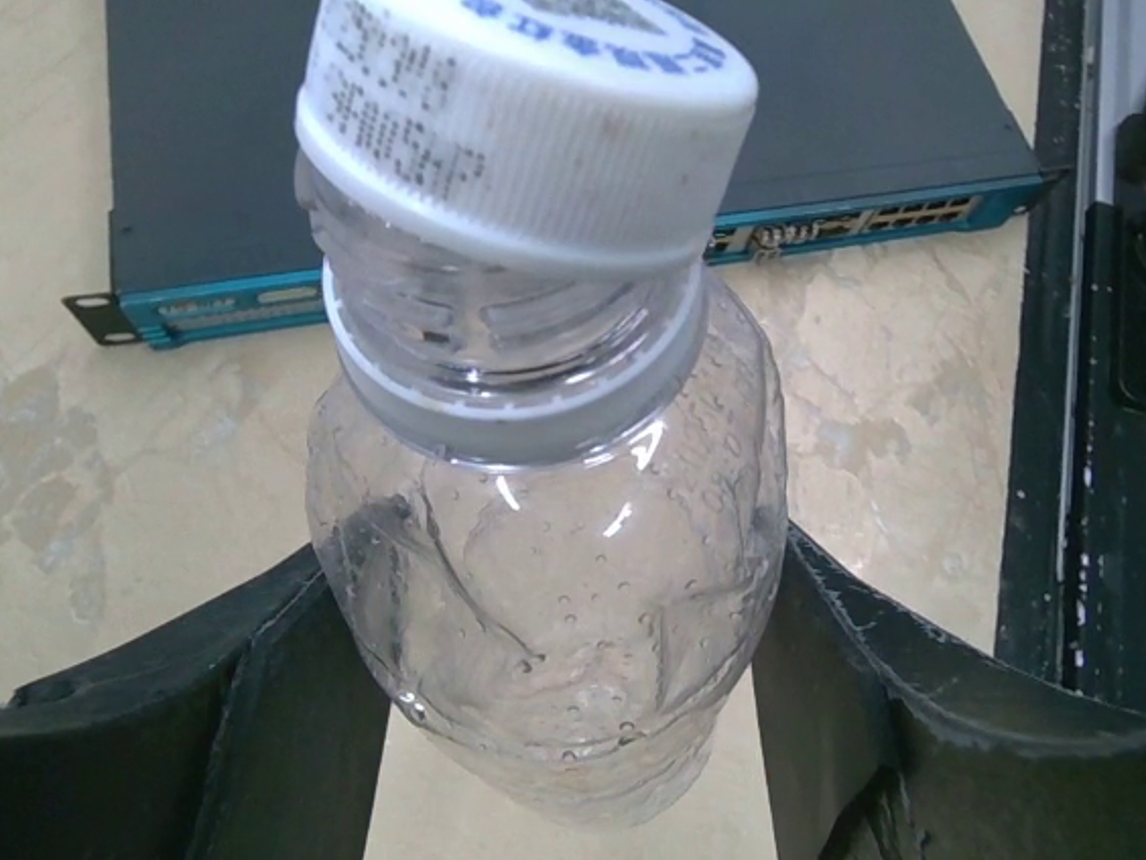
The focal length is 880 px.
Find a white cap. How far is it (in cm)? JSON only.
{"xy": [525, 108], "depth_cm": 5.0}
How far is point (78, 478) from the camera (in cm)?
36.1
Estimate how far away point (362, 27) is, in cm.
5.2
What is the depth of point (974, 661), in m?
0.09
